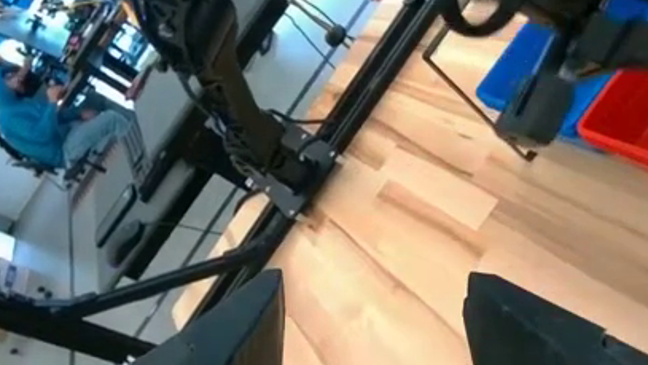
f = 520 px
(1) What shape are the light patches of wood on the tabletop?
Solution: They are long rectangles.
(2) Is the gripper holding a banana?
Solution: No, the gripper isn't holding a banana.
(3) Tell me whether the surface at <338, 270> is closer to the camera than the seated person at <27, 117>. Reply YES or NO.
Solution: YES
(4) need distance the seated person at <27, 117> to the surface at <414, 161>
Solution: Approx. 396.0cm
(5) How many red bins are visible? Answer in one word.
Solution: One
